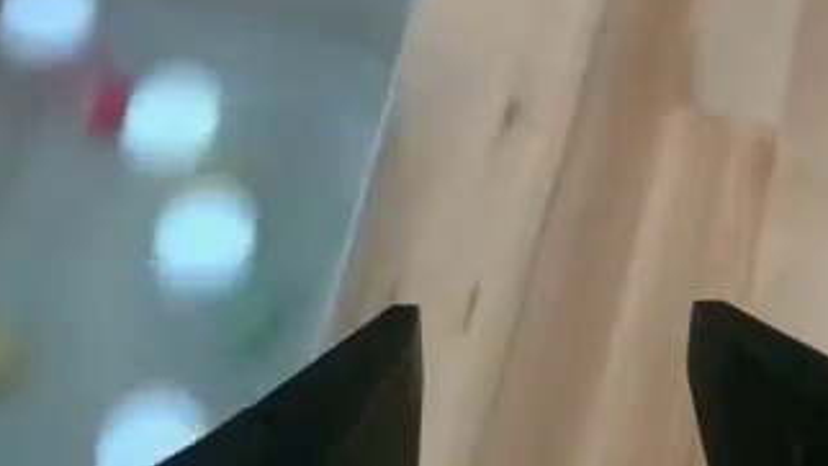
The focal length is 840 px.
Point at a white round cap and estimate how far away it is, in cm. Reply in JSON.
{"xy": [171, 114], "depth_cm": 23.6}
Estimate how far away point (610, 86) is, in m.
0.339
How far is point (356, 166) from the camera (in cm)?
31.0
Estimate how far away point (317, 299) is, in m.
0.286
